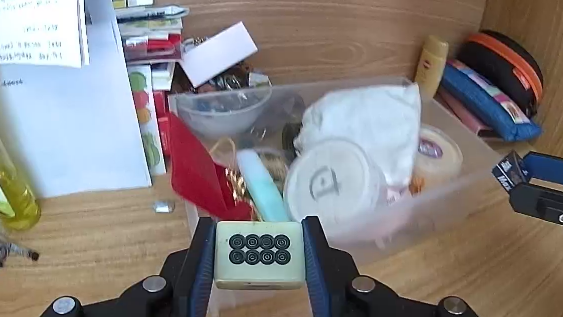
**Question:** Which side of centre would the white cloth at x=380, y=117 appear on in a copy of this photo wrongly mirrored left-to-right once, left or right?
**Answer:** Left.

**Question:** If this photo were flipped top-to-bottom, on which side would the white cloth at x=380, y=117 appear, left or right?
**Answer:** Right.

